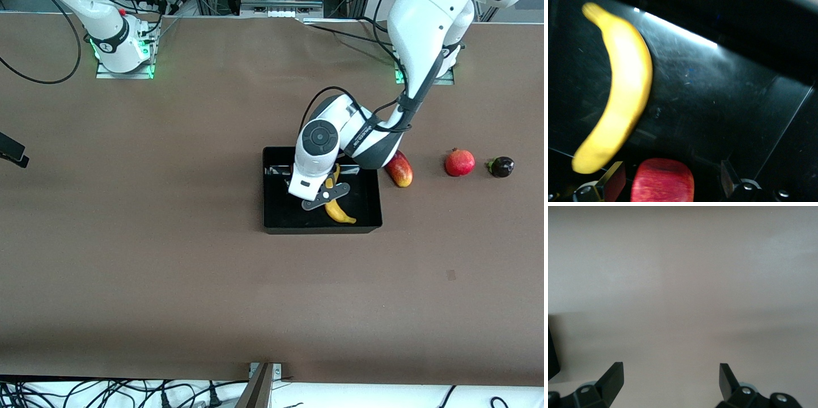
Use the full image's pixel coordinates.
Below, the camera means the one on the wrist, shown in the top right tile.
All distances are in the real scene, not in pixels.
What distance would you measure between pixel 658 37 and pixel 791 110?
17.6 cm

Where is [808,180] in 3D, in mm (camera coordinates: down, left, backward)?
(72, -116, -152)

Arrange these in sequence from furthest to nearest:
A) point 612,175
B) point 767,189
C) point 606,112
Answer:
point 767,189
point 606,112
point 612,175

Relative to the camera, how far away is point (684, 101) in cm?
19.7

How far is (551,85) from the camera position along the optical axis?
20.2cm

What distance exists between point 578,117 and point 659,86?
4.53 inches

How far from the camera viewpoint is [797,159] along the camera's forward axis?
169mm

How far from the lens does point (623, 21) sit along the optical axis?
16.1 centimetres

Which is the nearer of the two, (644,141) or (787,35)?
(787,35)

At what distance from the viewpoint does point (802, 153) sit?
0.167 meters

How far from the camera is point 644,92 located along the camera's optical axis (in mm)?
166

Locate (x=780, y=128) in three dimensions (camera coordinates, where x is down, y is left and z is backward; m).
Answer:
(0.031, -0.117, -0.197)

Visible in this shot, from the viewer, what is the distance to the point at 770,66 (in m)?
0.181

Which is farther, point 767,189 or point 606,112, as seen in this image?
point 767,189

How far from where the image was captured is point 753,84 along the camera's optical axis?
0.616 feet

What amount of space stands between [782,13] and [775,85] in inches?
3.92

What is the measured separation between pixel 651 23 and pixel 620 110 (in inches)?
3.95
